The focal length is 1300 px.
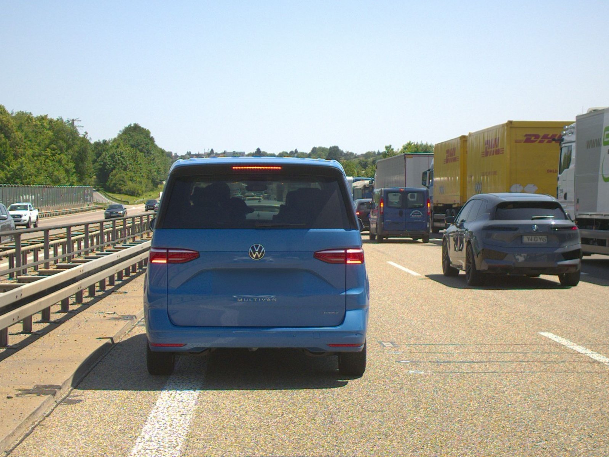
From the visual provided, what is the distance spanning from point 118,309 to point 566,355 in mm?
6467

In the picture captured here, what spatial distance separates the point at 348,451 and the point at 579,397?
3.05 metres

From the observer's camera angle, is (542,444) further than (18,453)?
Yes

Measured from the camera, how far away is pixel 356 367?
34.4ft

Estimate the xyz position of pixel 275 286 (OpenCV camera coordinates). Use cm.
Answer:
(-23, 46, 1038)

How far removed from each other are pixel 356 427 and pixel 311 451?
915 mm

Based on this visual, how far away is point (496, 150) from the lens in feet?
150

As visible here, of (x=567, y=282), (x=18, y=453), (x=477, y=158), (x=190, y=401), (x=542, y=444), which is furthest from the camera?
(x=477, y=158)

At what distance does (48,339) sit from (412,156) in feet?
194

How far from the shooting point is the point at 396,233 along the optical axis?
45.4m

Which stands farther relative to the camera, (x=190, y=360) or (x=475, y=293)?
(x=475, y=293)

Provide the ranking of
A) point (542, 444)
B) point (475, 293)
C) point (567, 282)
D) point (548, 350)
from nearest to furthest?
point (542, 444), point (548, 350), point (475, 293), point (567, 282)

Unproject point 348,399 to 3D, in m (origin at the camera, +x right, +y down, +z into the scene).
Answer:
(0.34, 1.31, 10.10)

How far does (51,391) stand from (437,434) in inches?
120

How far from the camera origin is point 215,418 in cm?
911

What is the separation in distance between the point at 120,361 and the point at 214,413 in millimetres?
3186

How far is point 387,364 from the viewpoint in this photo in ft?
40.3

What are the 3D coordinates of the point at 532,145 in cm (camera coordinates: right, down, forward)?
(731, -265, 4203)

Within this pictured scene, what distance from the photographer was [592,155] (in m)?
32.1

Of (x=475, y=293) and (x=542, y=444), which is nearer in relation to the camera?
(x=542, y=444)

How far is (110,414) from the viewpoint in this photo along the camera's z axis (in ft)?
30.4

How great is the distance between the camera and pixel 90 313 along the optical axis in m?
16.5

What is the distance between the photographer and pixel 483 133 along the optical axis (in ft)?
160
